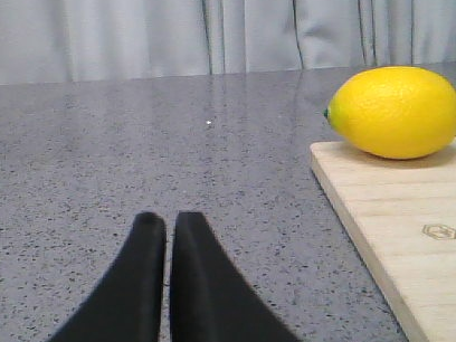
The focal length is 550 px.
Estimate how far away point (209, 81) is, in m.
0.719
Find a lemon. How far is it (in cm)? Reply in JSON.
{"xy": [397, 112], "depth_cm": 36.4}
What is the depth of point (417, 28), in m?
0.744
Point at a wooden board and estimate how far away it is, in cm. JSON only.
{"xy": [436, 222], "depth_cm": 30.7}
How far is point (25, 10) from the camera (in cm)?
73.6
